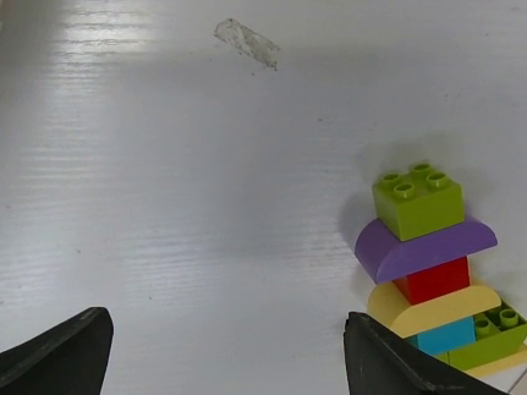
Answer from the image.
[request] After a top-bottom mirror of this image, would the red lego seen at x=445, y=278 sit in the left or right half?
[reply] right
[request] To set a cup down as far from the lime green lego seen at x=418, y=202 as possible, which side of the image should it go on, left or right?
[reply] left
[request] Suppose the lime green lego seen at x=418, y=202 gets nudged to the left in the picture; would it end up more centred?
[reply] yes
